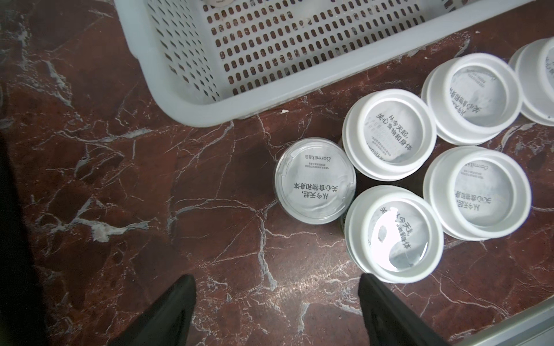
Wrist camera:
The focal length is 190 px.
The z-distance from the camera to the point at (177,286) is 8 centimeters.
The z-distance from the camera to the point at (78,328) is 21 centimeters.
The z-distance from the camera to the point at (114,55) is 24 centimeters.
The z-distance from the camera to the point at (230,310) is 21 centimeters.
